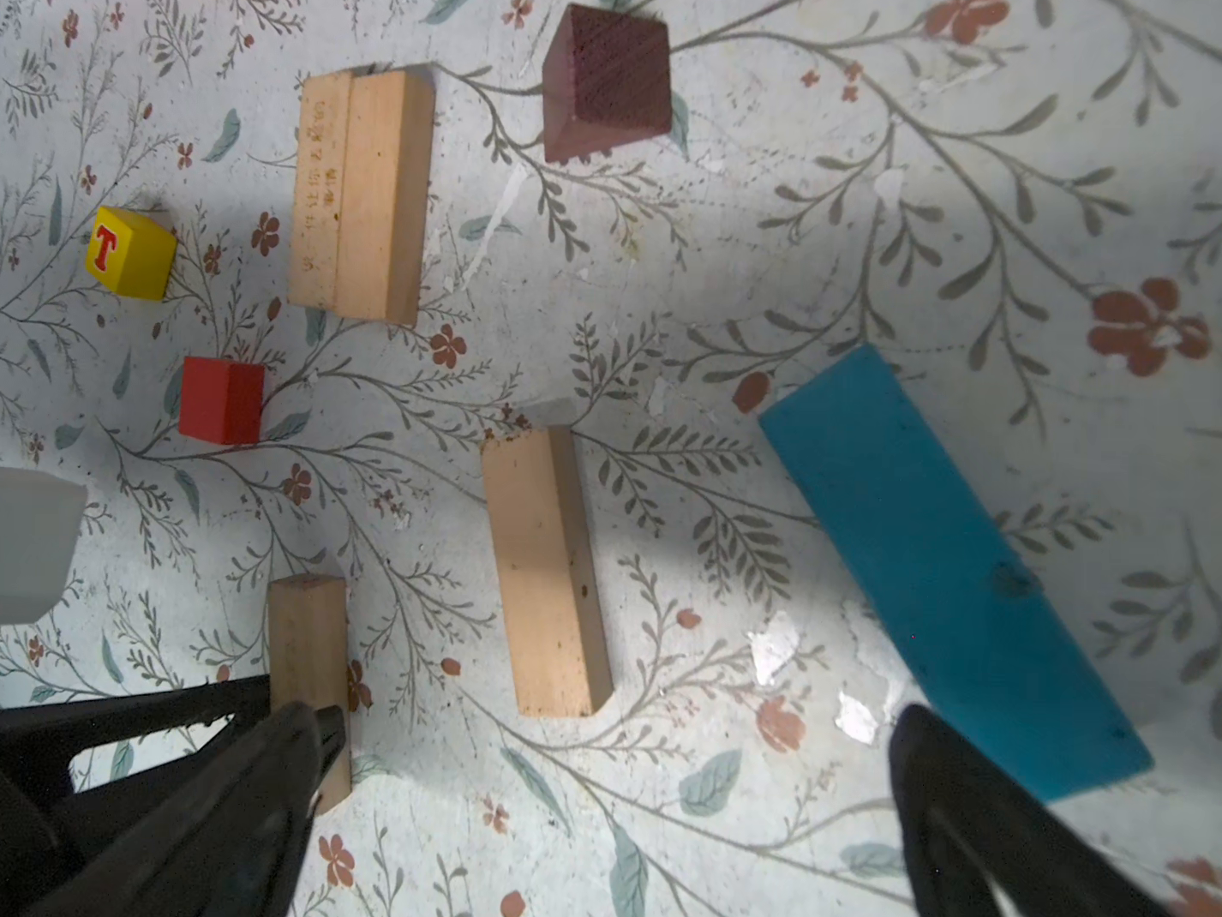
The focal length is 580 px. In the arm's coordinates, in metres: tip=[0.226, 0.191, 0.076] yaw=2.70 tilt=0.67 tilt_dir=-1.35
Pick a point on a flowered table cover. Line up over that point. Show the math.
Flowered table cover: at (1059, 171)
Spot straight below the gripper: (711, 617)
Gap right in the picture ≈ 0.079 m
Gap up in the picture ≈ 0.098 m
Picture right, in the arm's axes = (cos(yaw), sin(yaw)) = (cos(2.70), sin(2.70)) = (-0.904, 0.427)
Picture up, in the arm's axes = (-sin(yaw), cos(yaw)) = (-0.427, -0.904)
Move = gap right × picture right + gap up × picture up = 0.079 × (-0.904, 0.427) + 0.098 × (-0.427, -0.904) = (-0.113, -0.055) m
New position = tip + move = (0.226, 0.191) + (-0.113, -0.055) = (0.113, 0.136) m
Distance to move = √((-0.113)² + (-0.055)²) = 0.126 m
Lined up before the move (within 0.02 m)? 0.126 ≥ 0.02, so no
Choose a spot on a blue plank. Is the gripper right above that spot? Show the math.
Blue plank: at (953, 572)
Spot straight below the gripper: (711, 617)
Gap right in the picture ≈ 0.056 m
Gap up in the picture ≈ 0.019 m
Picture right, in the arm's axes = (cos(yaw), sin(yaw)) = (cos(2.70), sin(2.70)) = (-0.904, 0.427)
Picture up, in the arm's axes = (-sin(yaw), cos(yaw)) = (-0.427, -0.904)
Move = gap right × picture right + gap up × picture up = 0.056 × (-0.904, 0.427) + 0.019 × (-0.427, -0.904) = (-0.059, 0.007) m
New position = tip + move = (0.226, 0.191) + (-0.059, 0.007) = (0.167, 0.198) m
Distance to move = √((-0.059)² + 0.007²) = 0.059 m
Lined up (within 0.02 m)? 0.059 ≥ 0.02, so no
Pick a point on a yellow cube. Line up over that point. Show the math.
Yellow cube: at (132, 251)
Spot straight below the gripper: (711, 617)
Gap right in the picture ≈ -0.246 m
Gap up in the picture ≈ 0.120 m
Picture right, in the arm's axes = (cos(yaw), sin(yaw)) = (cos(2.70), sin(2.70)) = (-0.904, 0.427)
Picture up, in the arm's axes = (-sin(yaw), cos(yaw)) = (-0.427, -0.904)
Move = gap right × picture right + gap up × picture up = -0.246 × (-0.904, 0.427) + 0.120 × (-0.427, -0.904) = (0.171, -0.214) m
New position = tip + move = (0.226, 0.191) + (0.171, -0.214) = (0.397, -0.023) m
Distance to move = √(0.171² + (-0.214)²) = 0.274 m
Lined up before the move (within 0.02 m)? 0.274 ≥ 0.02, so no
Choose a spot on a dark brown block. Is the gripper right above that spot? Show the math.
Dark brown block: at (605, 83)
Spot straight below the gripper: (711, 617)
Gap right in the picture ≈ -0.021 m
Gap up in the picture ≈ 0.134 m
Picture right, in the arm's axes = (cos(yaw), sin(yaw)) = (cos(2.70), sin(2.70)) = (-0.904, 0.427)
Picture up, in the arm's axes = (-sin(yaw), cos(yaw)) = (-0.427, -0.904)
Move = gap right × picture right + gap up × picture up = -0.021 × (-0.904, 0.427) + 0.134 × (-0.427, -0.904) = (-0.038, -0.130) m
New position = tip + move = (0.226, 0.191) + (-0.038, -0.130) = (0.188, 0.061) m
Distance to move = √((-0.038)² + (-0.130)²) = 0.135 m
Lined up (within 0.02 m)? 0.135 ≥ 0.02, so no
